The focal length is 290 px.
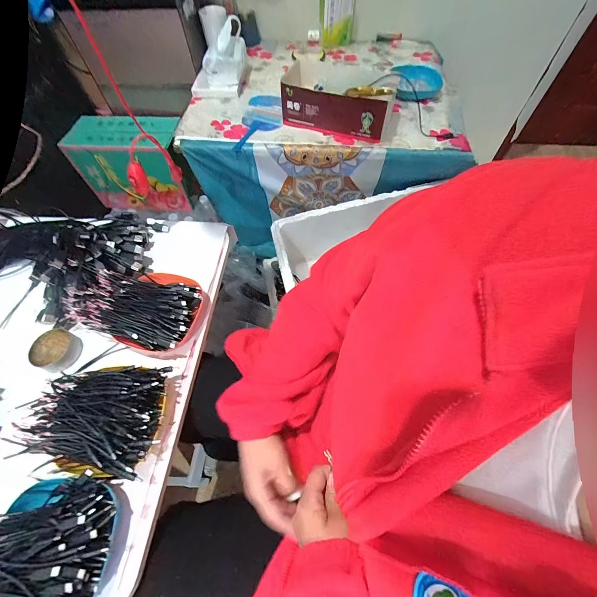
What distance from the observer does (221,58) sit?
2.405 feet

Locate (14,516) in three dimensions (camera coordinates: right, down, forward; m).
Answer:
(-0.330, 0.253, 0.339)

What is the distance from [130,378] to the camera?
401 mm

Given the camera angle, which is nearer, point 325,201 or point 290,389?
point 290,389

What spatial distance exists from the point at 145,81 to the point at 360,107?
655 millimetres

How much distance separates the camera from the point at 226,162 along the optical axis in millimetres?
734

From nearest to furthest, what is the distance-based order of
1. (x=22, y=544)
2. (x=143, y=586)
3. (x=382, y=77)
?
(x=22, y=544) < (x=143, y=586) < (x=382, y=77)

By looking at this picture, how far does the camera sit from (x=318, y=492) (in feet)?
1.042

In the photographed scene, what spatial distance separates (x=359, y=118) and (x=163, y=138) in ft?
1.964

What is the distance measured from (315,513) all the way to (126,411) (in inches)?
9.87

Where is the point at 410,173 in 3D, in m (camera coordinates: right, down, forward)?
(0.289, -0.322, 0.755)

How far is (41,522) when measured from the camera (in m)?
0.331

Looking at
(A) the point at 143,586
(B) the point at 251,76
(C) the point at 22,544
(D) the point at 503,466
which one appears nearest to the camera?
(D) the point at 503,466

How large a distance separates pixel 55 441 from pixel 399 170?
0.845m

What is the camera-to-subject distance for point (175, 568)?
0.388 m

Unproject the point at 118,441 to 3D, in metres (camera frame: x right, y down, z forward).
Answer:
(-0.218, 0.174, 0.354)

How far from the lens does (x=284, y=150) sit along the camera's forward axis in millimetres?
696

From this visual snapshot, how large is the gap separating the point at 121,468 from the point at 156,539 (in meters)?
0.148

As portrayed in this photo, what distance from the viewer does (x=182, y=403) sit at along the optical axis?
1.416ft

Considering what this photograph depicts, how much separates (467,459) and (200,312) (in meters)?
0.418

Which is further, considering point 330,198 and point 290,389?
point 330,198

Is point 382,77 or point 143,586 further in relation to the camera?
point 382,77

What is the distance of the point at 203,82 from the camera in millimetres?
763
